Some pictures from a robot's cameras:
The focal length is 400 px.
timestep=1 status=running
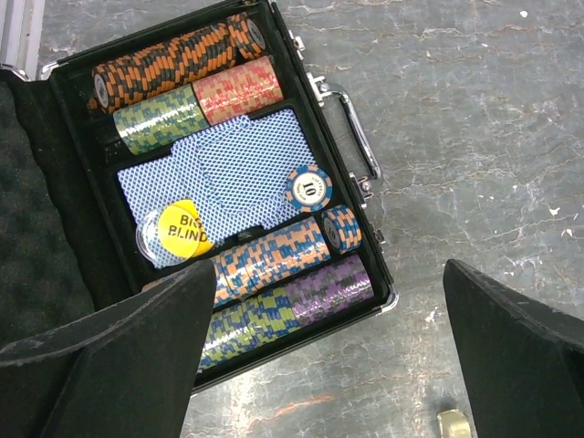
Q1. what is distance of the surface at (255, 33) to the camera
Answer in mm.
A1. Along the camera's viewing axis, the surface at (255, 33) is 347 millimetres out.

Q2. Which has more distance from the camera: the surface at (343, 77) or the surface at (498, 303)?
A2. Between the surface at (498, 303) and the surface at (343, 77), the greater distance from the camera belongs to the surface at (343, 77).

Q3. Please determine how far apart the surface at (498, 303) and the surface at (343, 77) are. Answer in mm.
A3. A straight line from the surface at (498, 303) to the surface at (343, 77) would be 321 millimetres long.

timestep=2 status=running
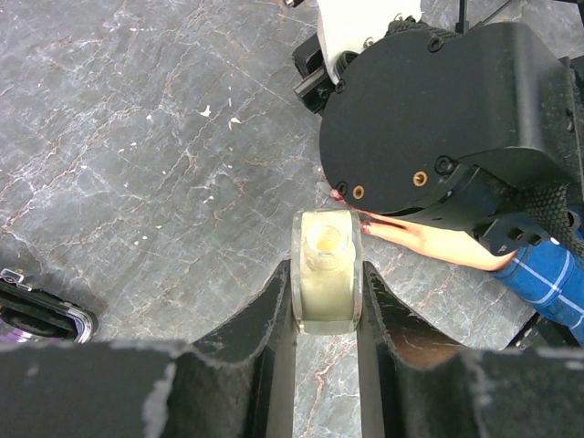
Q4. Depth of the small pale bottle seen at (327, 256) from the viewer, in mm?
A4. The depth of the small pale bottle seen at (327, 256) is 116 millimetres.

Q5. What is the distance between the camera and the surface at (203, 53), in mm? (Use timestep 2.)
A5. The surface at (203, 53) lies at roughly 359 millimetres from the camera.

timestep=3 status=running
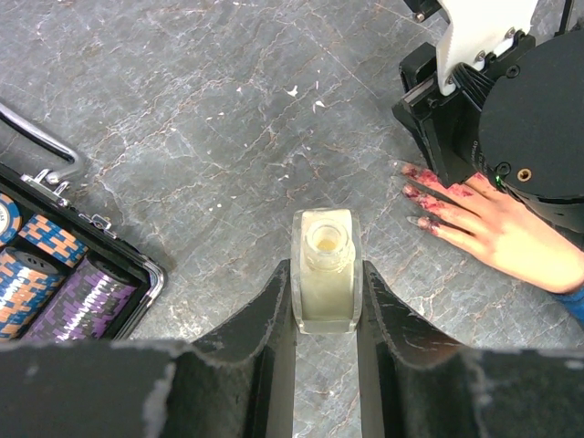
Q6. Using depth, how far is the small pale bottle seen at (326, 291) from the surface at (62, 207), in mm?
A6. A straight line from the small pale bottle seen at (326, 291) to the surface at (62, 207) would be 232 millimetres long.

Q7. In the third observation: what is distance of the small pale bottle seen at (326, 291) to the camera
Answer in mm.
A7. The estimated depth of the small pale bottle seen at (326, 291) from the camera is 123 millimetres.

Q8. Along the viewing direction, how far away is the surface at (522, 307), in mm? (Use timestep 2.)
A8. The estimated depth of the surface at (522, 307) from the camera is 381 millimetres.

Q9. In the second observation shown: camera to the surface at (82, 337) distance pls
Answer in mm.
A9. The camera's distance to the surface at (82, 337) comes out to 277 millimetres.

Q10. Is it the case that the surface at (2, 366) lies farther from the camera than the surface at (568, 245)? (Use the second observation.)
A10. No.

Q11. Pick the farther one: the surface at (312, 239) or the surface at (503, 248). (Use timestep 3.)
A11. Ranking the surface at (312, 239) and the surface at (503, 248) by depth, the farther comes out as the surface at (503, 248).

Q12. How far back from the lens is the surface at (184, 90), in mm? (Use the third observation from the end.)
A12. The surface at (184, 90) is at a depth of 332 millimetres.

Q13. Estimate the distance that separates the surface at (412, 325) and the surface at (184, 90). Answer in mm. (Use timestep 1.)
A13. The segment joining the surface at (412, 325) and the surface at (184, 90) has a length of 285 millimetres.

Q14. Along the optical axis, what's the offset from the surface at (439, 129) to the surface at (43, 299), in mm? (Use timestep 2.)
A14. From the viewpoint, the surface at (43, 299) is farther than the surface at (439, 129) by approximately 174 millimetres.

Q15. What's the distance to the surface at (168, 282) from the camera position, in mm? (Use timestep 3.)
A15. The image puts the surface at (168, 282) at a depth of 320 millimetres.

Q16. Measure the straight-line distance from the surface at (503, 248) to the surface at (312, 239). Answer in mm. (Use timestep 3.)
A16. The distance separating the surface at (503, 248) and the surface at (312, 239) is roughly 263 millimetres.

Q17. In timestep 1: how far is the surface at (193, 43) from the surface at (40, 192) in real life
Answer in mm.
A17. In the real scene, the surface at (40, 192) and the surface at (193, 43) are separated by 171 millimetres, point to point.

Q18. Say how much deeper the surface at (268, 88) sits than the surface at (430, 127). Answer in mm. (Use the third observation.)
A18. Relative to the surface at (430, 127), the surface at (268, 88) is further back by 135 millimetres.

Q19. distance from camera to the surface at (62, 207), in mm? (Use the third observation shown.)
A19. The scene depth at the surface at (62, 207) is 283 millimetres.

